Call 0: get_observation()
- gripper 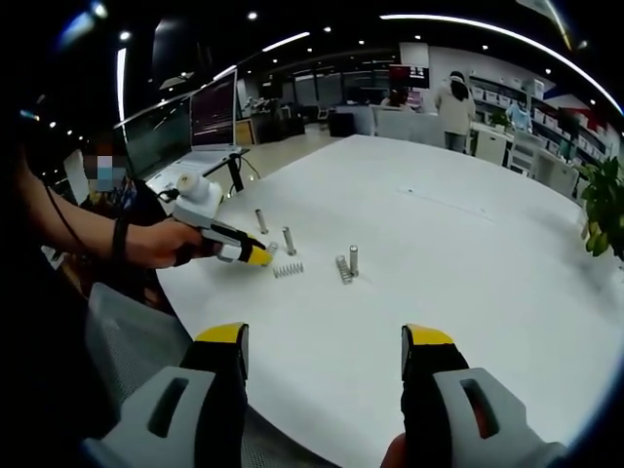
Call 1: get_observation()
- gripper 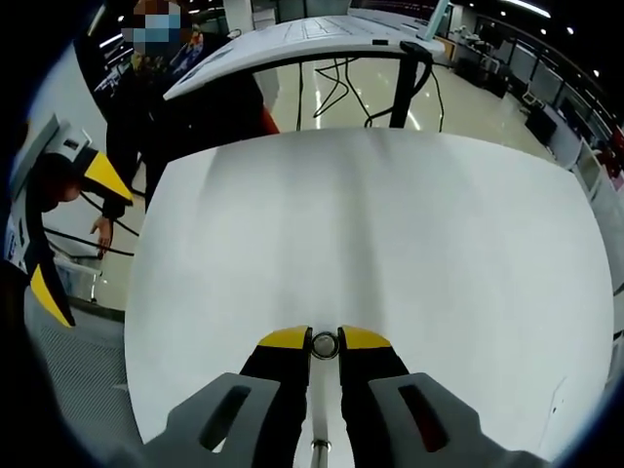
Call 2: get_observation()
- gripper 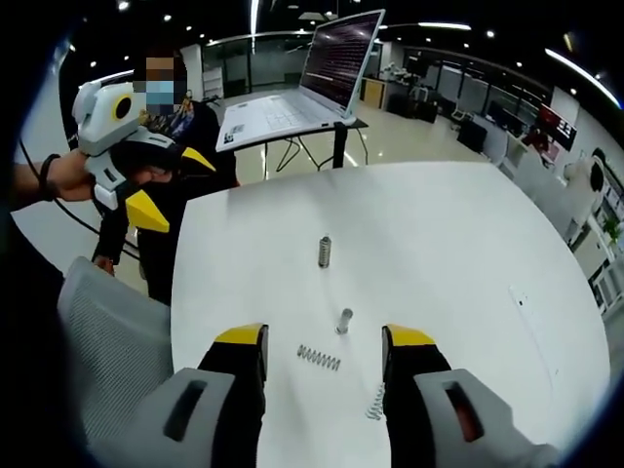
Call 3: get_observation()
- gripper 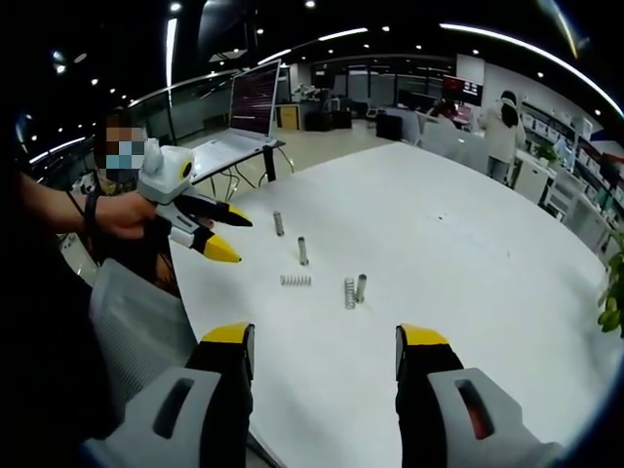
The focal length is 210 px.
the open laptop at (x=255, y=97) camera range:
49.8 centimetres
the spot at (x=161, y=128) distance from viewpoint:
385.4 centimetres
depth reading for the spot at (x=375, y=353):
24.5 centimetres
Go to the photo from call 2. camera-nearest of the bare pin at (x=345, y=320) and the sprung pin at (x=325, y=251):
the bare pin
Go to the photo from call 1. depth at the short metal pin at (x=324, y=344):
10.7 centimetres
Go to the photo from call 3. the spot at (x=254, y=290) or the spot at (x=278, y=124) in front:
the spot at (x=254, y=290)
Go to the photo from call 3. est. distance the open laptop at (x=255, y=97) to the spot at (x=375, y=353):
69.0 centimetres
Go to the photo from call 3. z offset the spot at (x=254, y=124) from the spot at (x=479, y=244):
14.8 centimetres
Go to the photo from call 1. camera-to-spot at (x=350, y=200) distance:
20.5 centimetres
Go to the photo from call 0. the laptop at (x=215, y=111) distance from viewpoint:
48.9 centimetres
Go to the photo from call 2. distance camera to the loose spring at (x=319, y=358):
21.6 centimetres
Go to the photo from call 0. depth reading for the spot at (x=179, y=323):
28.6 centimetres
